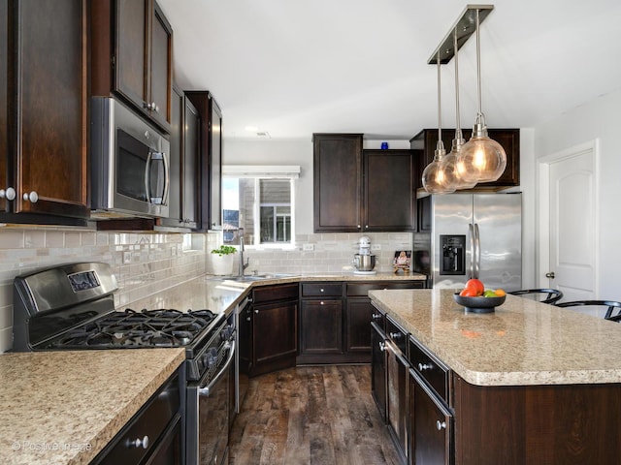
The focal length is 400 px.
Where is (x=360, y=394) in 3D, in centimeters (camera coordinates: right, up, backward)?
(41, -132, -327)

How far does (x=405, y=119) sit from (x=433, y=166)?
62.3 inches

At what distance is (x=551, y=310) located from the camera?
2.21 meters

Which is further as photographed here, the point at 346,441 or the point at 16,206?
the point at 346,441

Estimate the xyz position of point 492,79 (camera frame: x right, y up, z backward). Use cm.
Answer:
(131, 110, -290)

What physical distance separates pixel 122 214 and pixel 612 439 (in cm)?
186

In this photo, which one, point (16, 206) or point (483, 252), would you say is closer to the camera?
point (16, 206)

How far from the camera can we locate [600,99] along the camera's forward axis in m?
3.29

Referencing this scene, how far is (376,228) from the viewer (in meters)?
4.39

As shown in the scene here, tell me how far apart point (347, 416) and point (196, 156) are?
219 centimetres

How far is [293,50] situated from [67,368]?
6.66ft

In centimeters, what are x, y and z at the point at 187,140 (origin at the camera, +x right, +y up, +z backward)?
(-82, 62, -271)

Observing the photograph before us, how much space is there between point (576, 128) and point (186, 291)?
3612mm

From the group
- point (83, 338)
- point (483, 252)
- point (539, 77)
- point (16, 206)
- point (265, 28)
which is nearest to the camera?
point (16, 206)

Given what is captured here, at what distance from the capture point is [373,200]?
4.38 m

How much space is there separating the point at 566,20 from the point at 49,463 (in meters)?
2.73

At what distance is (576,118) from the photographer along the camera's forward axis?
3.59 metres

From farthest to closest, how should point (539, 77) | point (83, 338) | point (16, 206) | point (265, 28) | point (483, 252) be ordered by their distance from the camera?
point (483, 252), point (539, 77), point (265, 28), point (83, 338), point (16, 206)

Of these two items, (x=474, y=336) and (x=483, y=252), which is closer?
(x=474, y=336)

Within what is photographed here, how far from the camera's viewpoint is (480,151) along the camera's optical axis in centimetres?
192

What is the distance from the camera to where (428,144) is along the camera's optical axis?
4.15m

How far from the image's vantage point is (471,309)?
7.12ft

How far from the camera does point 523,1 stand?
6.31 feet
